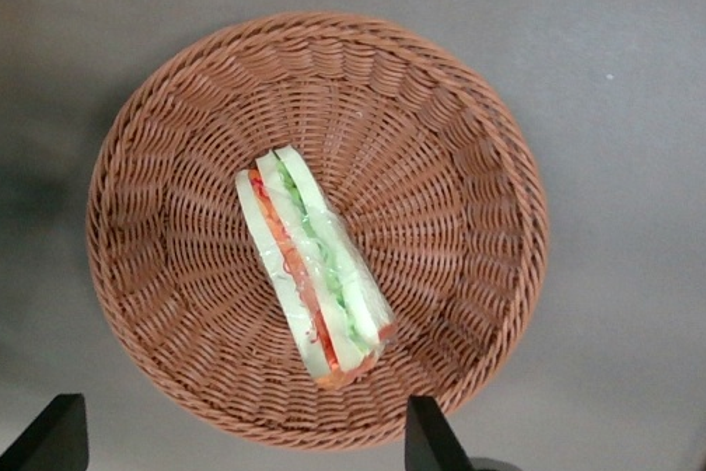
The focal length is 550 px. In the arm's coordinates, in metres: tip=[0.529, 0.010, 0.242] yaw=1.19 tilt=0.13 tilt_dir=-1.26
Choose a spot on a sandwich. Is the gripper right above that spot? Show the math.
Sandwich: at (311, 268)
Going straight down, the gripper lands at: (295, 252)
Offset right in the image ~ 0.010 m
Offset up in the image ~ -0.007 m
Image right, in the arm's axes = (cos(yaw), sin(yaw)) = (cos(1.19), sin(1.19)) = (0.372, 0.928)
Image up, in the arm's axes = (-sin(yaw), cos(yaw)) = (-0.928, 0.372)
Move = offset right * image right + offset up * image up = 0.010 * (0.372, 0.928) + (-0.007) * (-0.928, 0.372) = (0.010, 0.007) m
Target = tip + move = (0.529, 0.010) + (0.010, 0.007) = (0.539, 0.017) m
Length of the move = sqrt(0.010**2 + 0.007**2) = 0.012 m
Lined up (within 0.02 m)? 0.012 < 0.02, so yes
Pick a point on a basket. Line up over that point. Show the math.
Basket: at (427, 194)
Going straight down, the gripper lands at: (295, 252)
Offset right in the image ~ 0.085 m
Offset up in the image ~ 0.022 m
Image right, in the arm's axes = (cos(yaw), sin(yaw)) = (cos(1.19), sin(1.19)) = (0.372, 0.928)
Image up, in the arm's axes = (-sin(yaw), cos(yaw)) = (-0.928, 0.372)
Move = offset right * image right + offset up * image up = 0.085 * (0.372, 0.928) + 0.022 * (-0.928, 0.372) = (0.011, 0.087) m
Target = tip + move = (0.529, 0.010) + (0.011, 0.087) = (0.540, 0.097) m
Length of the move = sqrt(0.011**2 + 0.087**2) = 0.088 m
Lined up before moving (within 0.02 m)? 0.088 >= 0.02, so no
